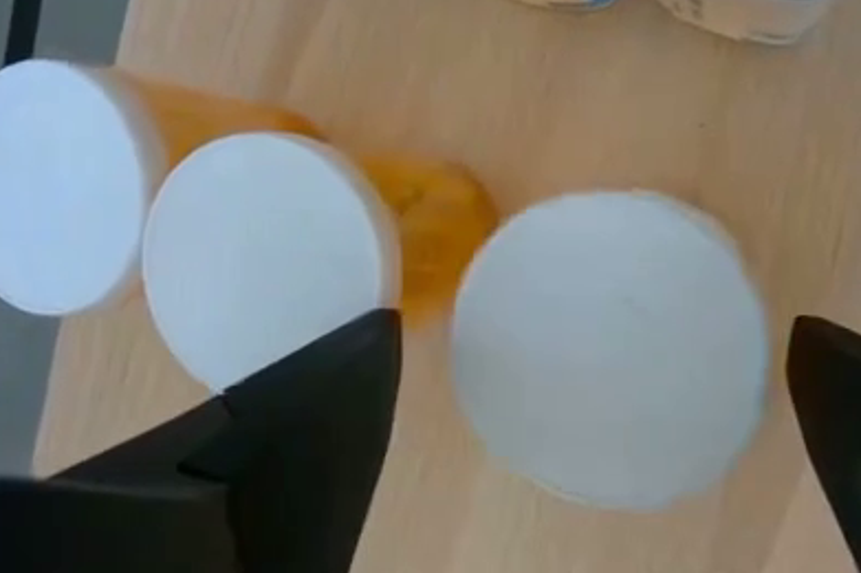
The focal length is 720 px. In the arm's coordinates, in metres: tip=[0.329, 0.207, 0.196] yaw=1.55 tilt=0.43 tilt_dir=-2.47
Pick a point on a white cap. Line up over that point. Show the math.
White cap: pixel (611, 351)
Going straight down, the gripper lands at: (598, 349)
Error right in the image: about 0.004 m
Error up in the image: about 0.002 m
Image right, in the arm's axes = (cos(yaw), sin(yaw)) = (cos(1.55), sin(1.55)) = (0.021, 1.000)
Image up, in the arm's axes = (-sin(yaw), cos(yaw)) = (-1.000, 0.021)
Move = error right * image right + error up * image up = 0.004 * (0.021, 1.000) + 0.002 * (-1.000, 0.021) = (-0.002, 0.004) m
New position = tip + move = (0.329, 0.207) + (-0.002, 0.004) = (0.327, 0.211) m
Distance to move = sqrt((-0.002)^2 + 0.004^2) = 0.004 m
Already lined up (within 0.02 m)? 0.004 < 0.02, so yes
